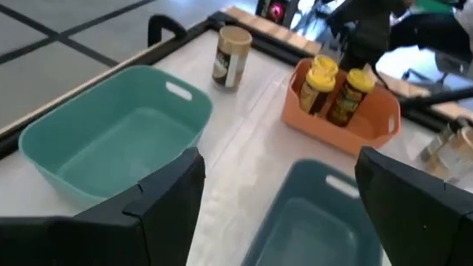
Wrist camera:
The object referred to as the yellow-lidded jar near column 318, row 84 is roughly 7.7 cm long.
The image puts the orange bin near column 372, row 127 at a depth of 56.7 cm.
Side to side, the width of the yellow-lidded jar near column 318, row 84 is about 4.3 cm.
